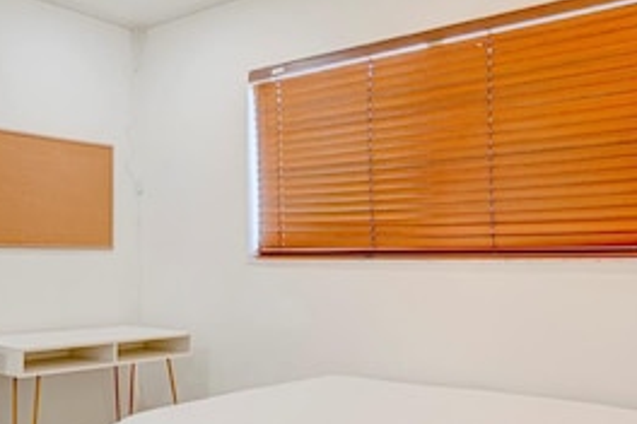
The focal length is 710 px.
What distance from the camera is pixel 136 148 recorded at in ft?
13.0

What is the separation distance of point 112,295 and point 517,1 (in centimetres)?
241

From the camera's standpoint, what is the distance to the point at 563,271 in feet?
9.08

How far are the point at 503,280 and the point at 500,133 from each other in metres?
0.56

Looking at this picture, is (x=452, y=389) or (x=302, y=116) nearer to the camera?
(x=452, y=389)

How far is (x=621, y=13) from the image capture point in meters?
2.73

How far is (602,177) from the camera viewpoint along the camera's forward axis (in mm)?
2731

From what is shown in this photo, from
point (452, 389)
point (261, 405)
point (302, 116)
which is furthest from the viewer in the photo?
point (302, 116)

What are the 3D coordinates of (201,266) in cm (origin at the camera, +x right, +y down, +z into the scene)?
(-63, 29, 371)

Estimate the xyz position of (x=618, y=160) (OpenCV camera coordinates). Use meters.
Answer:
(0.99, -0.17, 2.70)

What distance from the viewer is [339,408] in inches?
92.3

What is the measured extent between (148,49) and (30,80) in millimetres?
795

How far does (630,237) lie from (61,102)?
8.66 ft

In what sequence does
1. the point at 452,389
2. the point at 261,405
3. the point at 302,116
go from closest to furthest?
the point at 261,405
the point at 452,389
the point at 302,116

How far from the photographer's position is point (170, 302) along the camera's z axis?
3.82m

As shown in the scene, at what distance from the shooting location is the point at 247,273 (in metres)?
3.56

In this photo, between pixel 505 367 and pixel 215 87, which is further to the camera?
pixel 215 87

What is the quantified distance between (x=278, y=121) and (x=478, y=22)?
1008mm

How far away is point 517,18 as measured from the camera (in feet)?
9.52

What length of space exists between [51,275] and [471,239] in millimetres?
2024

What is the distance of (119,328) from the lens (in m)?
3.59

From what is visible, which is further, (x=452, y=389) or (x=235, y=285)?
(x=235, y=285)

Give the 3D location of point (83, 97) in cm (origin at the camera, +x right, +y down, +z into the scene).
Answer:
(-128, -62, 372)
